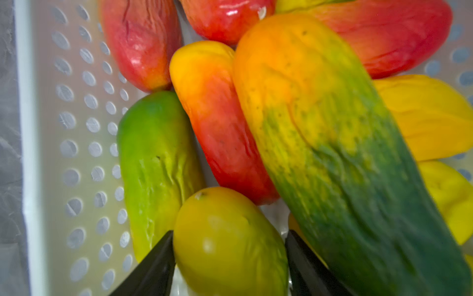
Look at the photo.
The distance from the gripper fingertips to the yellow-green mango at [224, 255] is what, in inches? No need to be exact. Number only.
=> 1
